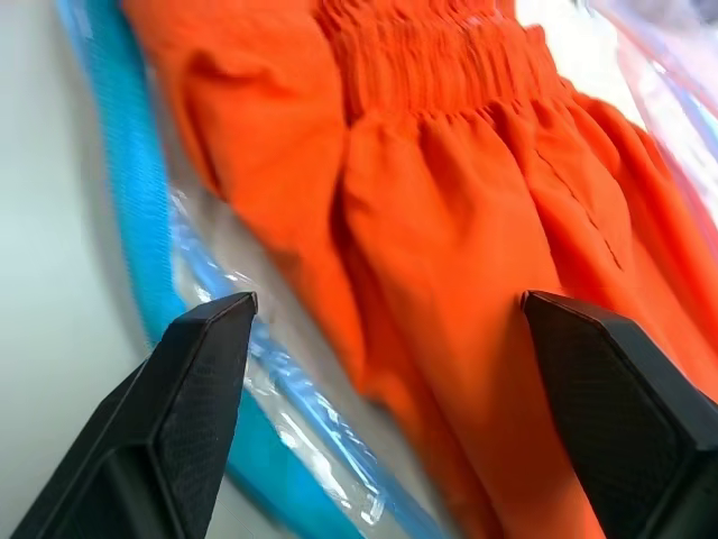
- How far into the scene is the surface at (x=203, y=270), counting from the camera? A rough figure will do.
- 11 cm
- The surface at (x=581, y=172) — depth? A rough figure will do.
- 13 cm
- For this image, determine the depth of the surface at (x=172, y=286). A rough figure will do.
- 10 cm
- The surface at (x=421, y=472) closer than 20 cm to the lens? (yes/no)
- yes
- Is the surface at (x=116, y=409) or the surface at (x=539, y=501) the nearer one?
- the surface at (x=116, y=409)
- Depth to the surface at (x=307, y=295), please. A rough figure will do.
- 10 cm
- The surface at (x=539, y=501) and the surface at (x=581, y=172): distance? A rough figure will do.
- 9 cm
